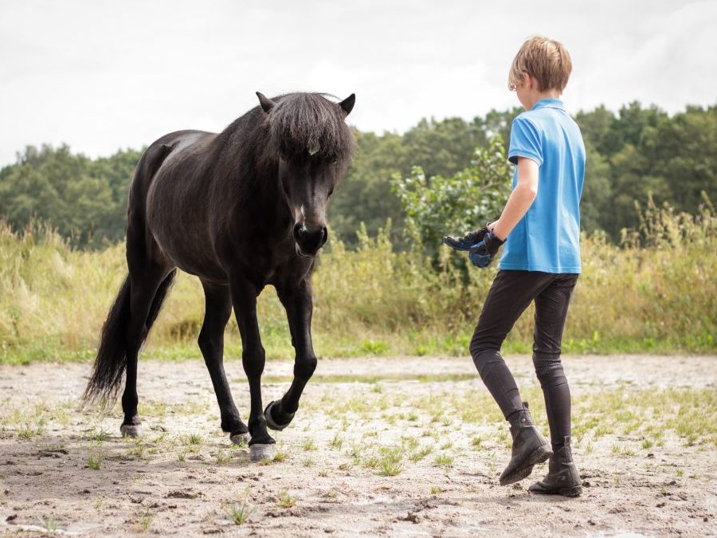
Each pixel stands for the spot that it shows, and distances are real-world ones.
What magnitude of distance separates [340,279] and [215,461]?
30.1 ft

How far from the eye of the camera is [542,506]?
3.96 metres

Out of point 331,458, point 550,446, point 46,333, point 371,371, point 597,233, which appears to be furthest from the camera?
point 597,233

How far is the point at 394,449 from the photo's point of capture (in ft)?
17.3

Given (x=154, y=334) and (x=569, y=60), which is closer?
(x=569, y=60)

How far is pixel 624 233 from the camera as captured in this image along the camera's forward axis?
14.7 metres

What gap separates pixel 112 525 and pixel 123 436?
2.55 meters

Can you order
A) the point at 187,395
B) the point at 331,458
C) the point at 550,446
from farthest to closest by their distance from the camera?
the point at 187,395 > the point at 331,458 > the point at 550,446

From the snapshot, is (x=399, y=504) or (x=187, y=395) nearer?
(x=399, y=504)

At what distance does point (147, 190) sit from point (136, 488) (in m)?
3.19

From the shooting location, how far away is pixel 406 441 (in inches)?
225

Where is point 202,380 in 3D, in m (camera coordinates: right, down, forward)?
(-1.75, 1.25, 9.15)

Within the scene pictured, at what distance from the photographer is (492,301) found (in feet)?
13.6

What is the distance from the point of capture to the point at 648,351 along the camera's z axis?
11.2 m

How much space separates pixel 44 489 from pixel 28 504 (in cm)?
33

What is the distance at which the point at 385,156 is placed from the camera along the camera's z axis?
62.8 meters

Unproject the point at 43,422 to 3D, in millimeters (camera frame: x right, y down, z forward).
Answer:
(-2482, 1205, 6418)

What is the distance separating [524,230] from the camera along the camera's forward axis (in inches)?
160

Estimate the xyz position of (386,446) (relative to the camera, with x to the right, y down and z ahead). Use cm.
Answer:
(19, 120, 552)

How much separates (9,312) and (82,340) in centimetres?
147

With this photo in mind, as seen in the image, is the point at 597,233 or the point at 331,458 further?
the point at 597,233

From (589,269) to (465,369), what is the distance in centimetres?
438

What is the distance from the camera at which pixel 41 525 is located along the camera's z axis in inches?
142
